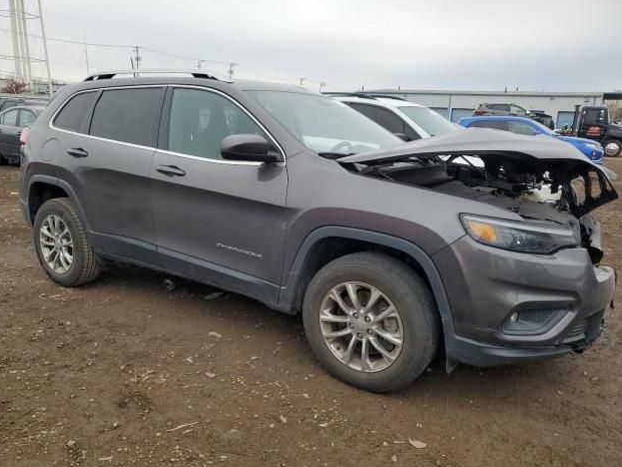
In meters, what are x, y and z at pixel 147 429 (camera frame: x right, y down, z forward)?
(-0.81, 0.98, 2.48)

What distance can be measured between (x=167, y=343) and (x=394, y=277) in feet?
5.54

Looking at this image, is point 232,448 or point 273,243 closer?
point 232,448

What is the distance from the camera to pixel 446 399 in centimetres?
284

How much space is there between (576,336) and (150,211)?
2817mm

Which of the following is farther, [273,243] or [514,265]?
[273,243]

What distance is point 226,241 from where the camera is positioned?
324 centimetres

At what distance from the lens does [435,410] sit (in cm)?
273

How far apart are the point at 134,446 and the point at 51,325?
1.67 meters

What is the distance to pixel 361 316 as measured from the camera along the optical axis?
2.77 meters

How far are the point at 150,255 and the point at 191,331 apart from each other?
65cm

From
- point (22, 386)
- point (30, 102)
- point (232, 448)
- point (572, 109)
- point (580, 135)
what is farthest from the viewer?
point (572, 109)

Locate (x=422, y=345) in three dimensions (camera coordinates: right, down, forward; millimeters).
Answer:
(578, 580, 2586)

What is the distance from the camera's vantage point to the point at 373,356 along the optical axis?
288cm

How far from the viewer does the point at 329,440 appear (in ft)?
8.00

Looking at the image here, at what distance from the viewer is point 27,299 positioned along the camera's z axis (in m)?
4.07

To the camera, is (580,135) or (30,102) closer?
(30,102)

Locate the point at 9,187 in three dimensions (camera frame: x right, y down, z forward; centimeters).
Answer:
(-577, -87, 954)

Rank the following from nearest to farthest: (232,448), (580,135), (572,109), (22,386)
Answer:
(232,448) < (22,386) < (580,135) < (572,109)

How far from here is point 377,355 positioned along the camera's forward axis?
2.86 metres

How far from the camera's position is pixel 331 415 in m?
2.63

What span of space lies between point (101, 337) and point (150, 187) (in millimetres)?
1093

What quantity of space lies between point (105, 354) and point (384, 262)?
6.26 ft
